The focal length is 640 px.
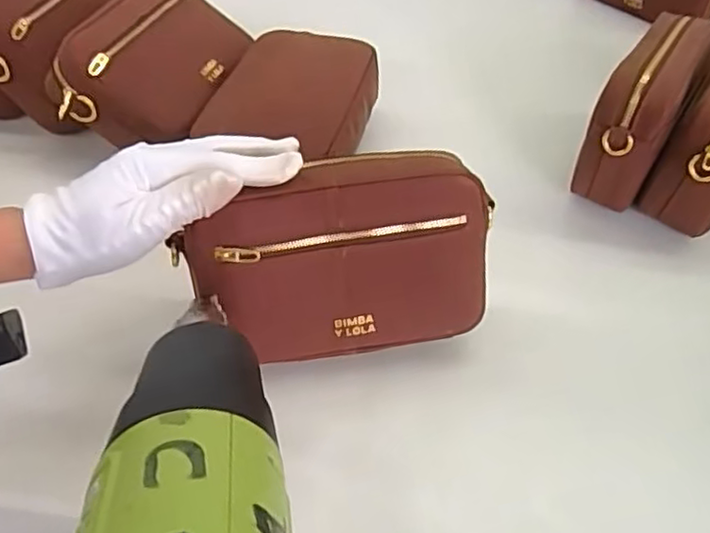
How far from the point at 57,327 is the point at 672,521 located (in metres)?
0.428

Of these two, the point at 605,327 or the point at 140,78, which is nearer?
the point at 605,327

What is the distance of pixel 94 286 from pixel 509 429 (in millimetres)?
314

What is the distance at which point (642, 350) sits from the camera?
0.461 metres

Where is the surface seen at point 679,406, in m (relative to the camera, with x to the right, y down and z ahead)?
(0.229, 0.099, 0.434)

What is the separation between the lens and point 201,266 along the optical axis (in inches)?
15.20

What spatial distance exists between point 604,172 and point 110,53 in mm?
423

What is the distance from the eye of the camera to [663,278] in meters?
0.505

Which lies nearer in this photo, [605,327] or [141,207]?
[141,207]

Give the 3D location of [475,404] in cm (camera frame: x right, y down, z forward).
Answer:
(8.3, 9.5, 43.3)

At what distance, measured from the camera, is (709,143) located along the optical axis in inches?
18.45

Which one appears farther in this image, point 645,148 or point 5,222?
point 645,148

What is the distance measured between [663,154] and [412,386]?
278 millimetres

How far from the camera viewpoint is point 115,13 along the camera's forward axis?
56.9 cm

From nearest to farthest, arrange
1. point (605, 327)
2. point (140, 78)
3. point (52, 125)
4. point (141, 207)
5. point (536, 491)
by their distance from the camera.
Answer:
1. point (141, 207)
2. point (536, 491)
3. point (605, 327)
4. point (140, 78)
5. point (52, 125)

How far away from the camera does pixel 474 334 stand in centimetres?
46.3

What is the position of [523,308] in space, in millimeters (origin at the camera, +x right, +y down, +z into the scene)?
(131, 33, 484)

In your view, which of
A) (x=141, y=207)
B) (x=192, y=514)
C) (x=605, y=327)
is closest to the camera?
(x=192, y=514)

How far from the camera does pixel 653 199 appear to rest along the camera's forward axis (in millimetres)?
520

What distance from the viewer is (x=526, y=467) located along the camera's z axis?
16.01 inches

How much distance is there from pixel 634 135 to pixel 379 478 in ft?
1.076

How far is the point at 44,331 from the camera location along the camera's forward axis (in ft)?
1.506

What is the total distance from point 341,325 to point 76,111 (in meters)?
0.300
